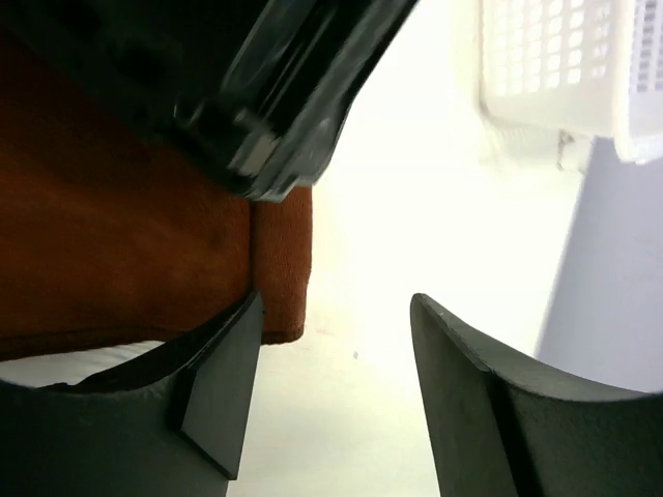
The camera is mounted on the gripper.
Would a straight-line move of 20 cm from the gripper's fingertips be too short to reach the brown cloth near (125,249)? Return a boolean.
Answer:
False
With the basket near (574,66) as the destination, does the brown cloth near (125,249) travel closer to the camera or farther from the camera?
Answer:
Farther
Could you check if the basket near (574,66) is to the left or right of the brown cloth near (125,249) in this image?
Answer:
Right
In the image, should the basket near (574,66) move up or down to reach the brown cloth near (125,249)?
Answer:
Down
